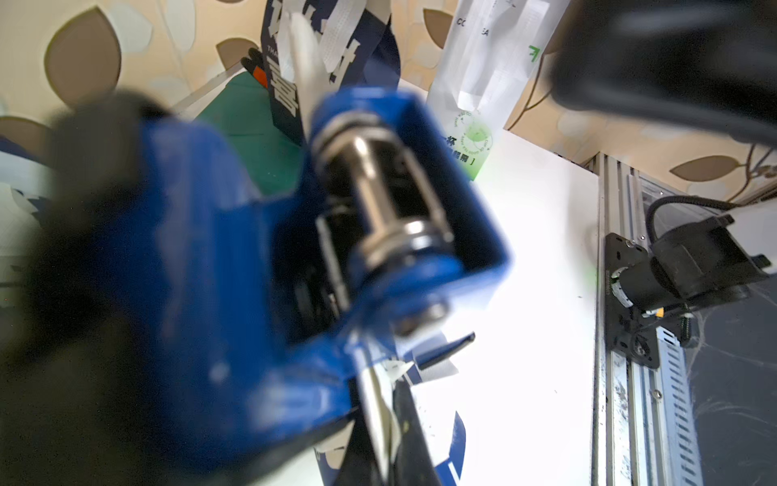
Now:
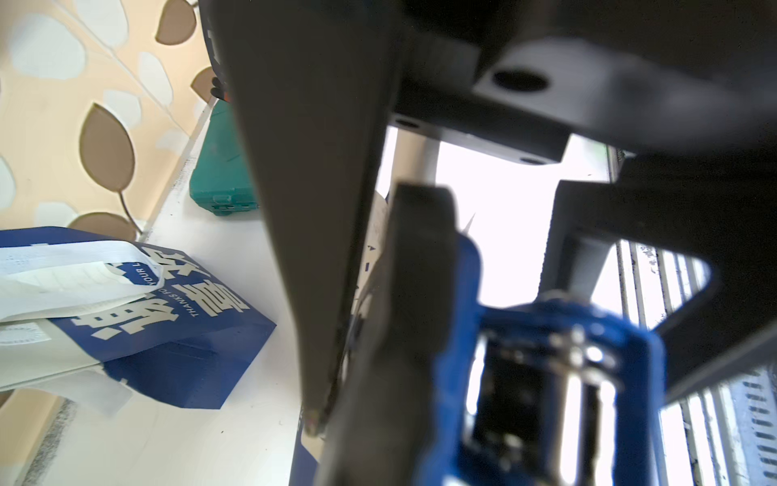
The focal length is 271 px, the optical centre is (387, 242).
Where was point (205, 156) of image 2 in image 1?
[202, 120]
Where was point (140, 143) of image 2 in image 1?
[127, 75]
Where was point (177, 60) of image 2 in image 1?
[208, 18]
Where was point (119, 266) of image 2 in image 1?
[33, 201]
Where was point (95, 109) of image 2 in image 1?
[94, 12]
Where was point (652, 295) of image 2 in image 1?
[618, 431]
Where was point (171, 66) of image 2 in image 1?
[200, 19]
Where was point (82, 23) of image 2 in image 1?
out of view
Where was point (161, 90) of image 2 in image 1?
[178, 36]
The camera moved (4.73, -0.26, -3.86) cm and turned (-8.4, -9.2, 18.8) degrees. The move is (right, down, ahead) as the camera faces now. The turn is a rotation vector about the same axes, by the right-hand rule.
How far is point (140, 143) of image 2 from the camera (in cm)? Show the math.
In image 1: (127, 75)
Lens distortion: small, but non-square pixels can throw off triangulation
Depth by eye ≈ 44.1 cm
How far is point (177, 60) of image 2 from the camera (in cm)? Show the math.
In image 1: (208, 18)
Lens distortion: small, but non-square pixels can throw off triangulation
Depth by eye ≈ 48.1 cm
